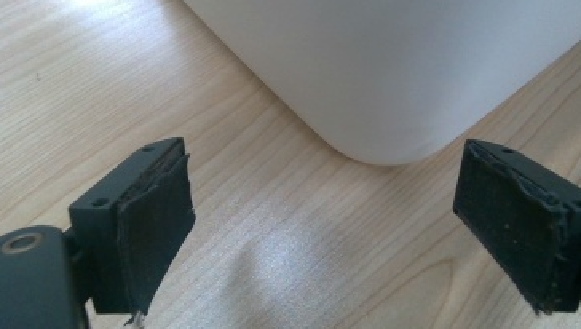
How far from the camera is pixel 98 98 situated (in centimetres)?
18.2

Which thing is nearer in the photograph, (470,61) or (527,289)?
(527,289)

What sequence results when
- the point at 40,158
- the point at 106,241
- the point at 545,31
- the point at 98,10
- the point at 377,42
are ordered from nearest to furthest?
the point at 106,241
the point at 377,42
the point at 545,31
the point at 40,158
the point at 98,10

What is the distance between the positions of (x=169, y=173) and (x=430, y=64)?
0.076 m

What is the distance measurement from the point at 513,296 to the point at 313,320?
0.070 meters

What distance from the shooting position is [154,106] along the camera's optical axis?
0.579 ft

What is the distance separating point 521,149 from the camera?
146 mm

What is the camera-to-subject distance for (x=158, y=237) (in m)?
0.085

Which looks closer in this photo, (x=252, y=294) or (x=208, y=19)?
(x=252, y=294)

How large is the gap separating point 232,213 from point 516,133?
0.129 metres

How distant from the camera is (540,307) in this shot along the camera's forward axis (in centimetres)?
7.2

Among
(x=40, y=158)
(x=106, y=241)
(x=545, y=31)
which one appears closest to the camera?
(x=106, y=241)

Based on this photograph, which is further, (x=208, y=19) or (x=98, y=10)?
(x=98, y=10)

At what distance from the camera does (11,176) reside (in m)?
0.162

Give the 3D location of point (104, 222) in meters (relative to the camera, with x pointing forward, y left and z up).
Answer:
(0.068, 0.036, -0.011)

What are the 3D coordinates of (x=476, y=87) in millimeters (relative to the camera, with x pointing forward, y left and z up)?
(112, -61, 26)

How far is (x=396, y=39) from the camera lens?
89mm

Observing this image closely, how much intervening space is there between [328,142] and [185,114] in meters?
0.074

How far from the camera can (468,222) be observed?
99 millimetres

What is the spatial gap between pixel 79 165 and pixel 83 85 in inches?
2.03

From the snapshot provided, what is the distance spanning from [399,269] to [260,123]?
0.289ft

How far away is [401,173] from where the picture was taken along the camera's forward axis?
0.145 meters

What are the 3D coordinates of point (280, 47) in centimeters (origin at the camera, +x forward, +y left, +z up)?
(13.2, 0.4, 4.5)
